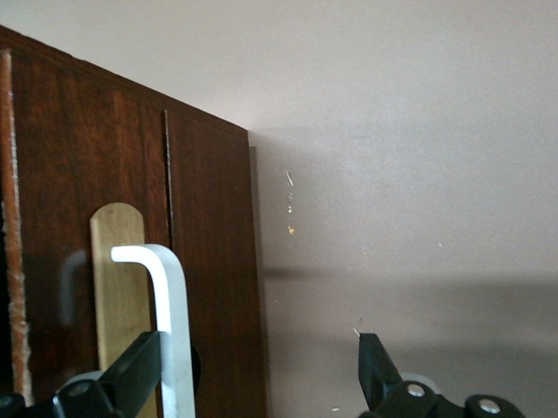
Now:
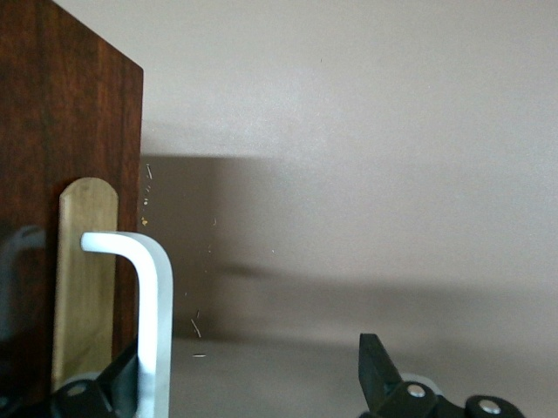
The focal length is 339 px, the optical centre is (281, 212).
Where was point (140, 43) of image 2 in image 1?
[264, 53]
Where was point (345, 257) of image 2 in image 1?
[539, 242]
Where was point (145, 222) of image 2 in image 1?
[292, 230]
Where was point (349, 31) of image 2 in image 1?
out of view
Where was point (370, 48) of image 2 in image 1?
out of view
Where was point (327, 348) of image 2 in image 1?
[530, 356]
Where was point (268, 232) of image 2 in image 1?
[430, 224]
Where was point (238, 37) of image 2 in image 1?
[364, 20]
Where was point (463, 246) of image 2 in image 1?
out of view
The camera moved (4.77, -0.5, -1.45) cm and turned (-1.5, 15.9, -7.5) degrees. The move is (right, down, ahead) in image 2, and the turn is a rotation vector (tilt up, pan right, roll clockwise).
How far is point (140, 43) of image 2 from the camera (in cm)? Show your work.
Match in image 1: (264, 53)
Lens distortion: small
Corrected for the turn = (264, 53) rotated by (1.5, -15.9, 7.5) degrees = (189, 27)
Shift in x = 189 - 140 = 49 px
Pixels from centre = 189 - 281 = -92 px
Depth = (focal length × move right - pixels from centre × move ahead) / shift = (339 × 4.77 - (-92) × (-1.45)) / 49 = (1617.03 - 133.4) / 49 = 1483.63 / 49 = 30.3 cm
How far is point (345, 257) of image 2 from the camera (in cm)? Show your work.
Match in image 1: (539, 242)
Lens distortion: small
Corrected for the turn = (539, 242) rotated by (1.5, -15.9, 7.5) degrees = (409, 252)
Shift in x = 409 - 345 = 64 px
Pixels from centre = 409 - 281 = 128 px
Depth = (focal length × move right - pixels from centre × move ahead) / shift = (339 × 4.77 - 128 × (-1.45)) / 64 = (1617.03 - (-185.6)) / 64 = 1802.63 / 64 = 28.2 cm
